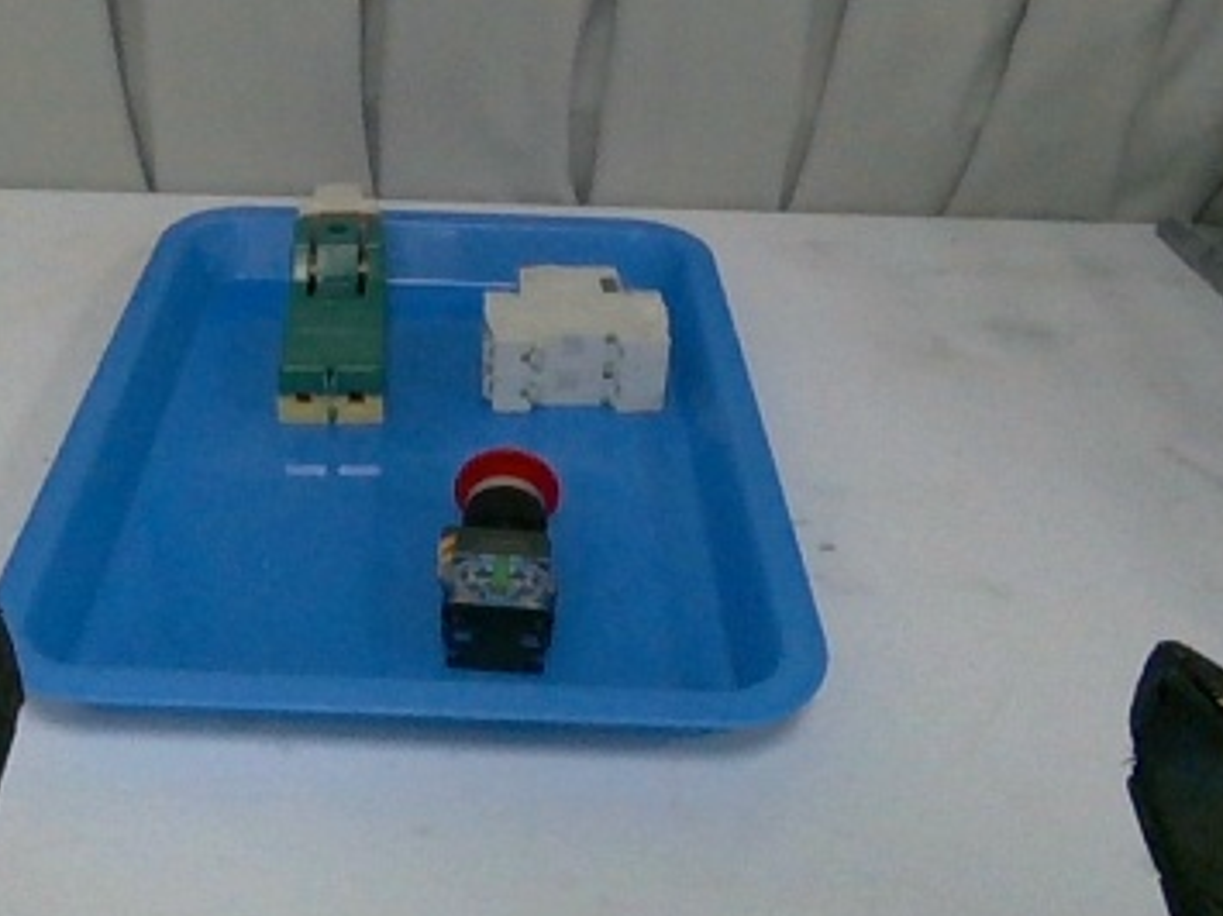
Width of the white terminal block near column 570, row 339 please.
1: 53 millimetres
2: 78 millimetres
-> 2
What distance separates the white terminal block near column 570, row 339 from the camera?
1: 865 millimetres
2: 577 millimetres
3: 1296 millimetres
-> 2
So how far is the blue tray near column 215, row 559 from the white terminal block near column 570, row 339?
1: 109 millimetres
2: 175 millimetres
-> 2
